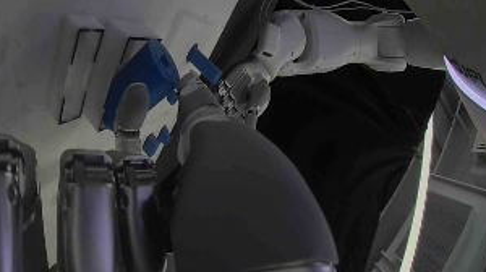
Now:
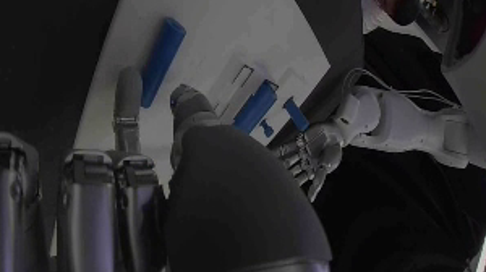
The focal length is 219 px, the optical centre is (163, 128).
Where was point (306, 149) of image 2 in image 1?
[231, 96]
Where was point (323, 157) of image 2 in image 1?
[250, 100]
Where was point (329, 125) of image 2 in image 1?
[251, 63]
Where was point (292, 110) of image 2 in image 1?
[198, 62]
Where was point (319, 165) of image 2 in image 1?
[248, 110]
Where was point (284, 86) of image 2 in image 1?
[177, 35]
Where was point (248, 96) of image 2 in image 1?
[115, 70]
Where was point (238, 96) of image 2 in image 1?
[99, 76]
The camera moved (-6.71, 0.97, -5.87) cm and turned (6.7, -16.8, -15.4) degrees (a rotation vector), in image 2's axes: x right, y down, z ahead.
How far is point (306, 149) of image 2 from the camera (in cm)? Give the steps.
In image 1: (231, 96)
Lens distortion: too large to triangulate
Depth ≈ 40.1 cm
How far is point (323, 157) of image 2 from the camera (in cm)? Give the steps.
In image 1: (250, 100)
Lens distortion: too large to triangulate
Depth ≈ 36.3 cm
